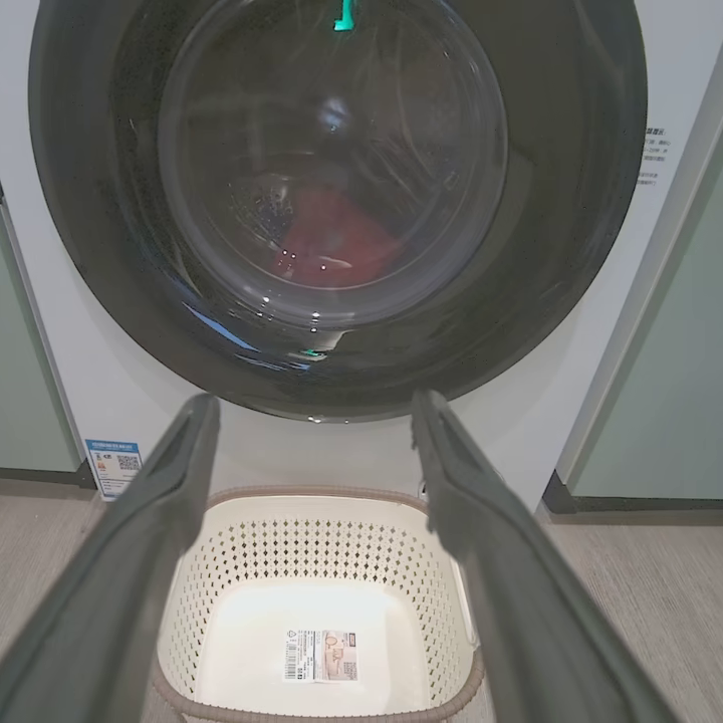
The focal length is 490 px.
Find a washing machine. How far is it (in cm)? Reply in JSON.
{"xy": [333, 187], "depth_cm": 45.7}
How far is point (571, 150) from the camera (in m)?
0.382
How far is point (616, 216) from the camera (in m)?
0.396
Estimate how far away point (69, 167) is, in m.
0.394
